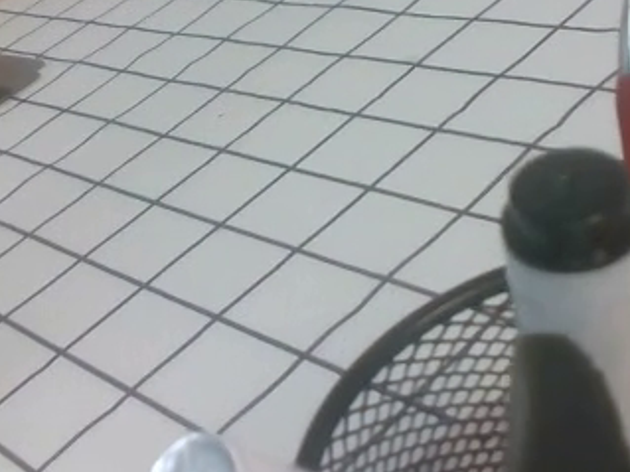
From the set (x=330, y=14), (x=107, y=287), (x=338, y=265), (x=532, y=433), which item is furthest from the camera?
(x=330, y=14)

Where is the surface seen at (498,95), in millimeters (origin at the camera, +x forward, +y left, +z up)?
(471, -73, 56)

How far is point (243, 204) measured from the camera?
47.2cm

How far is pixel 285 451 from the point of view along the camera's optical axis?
0.345 metres

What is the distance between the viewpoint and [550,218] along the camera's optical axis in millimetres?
124

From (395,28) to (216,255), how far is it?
16.9 centimetres

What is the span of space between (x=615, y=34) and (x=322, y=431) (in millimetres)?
326

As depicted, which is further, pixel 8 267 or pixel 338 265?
pixel 8 267

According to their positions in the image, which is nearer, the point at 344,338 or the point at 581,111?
the point at 344,338

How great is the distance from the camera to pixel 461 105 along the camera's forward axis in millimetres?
474

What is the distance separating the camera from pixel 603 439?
3.46 inches

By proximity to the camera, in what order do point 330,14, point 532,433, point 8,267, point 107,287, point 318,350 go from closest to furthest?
point 532,433, point 318,350, point 107,287, point 8,267, point 330,14

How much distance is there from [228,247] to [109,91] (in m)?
0.204

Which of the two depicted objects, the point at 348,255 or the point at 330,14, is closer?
the point at 348,255

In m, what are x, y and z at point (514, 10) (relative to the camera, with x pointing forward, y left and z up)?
(0.528, -0.089, 0.100)

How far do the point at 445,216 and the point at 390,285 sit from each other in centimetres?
3.8

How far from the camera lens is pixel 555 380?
0.322 feet

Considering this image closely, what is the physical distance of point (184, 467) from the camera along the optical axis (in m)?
0.134

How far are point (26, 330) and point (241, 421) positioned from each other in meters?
0.125

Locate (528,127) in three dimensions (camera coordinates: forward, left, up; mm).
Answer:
(443, -79, 41)

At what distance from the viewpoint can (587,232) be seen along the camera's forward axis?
12.4 centimetres

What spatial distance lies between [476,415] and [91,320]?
24.9 centimetres

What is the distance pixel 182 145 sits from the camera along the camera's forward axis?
0.537m
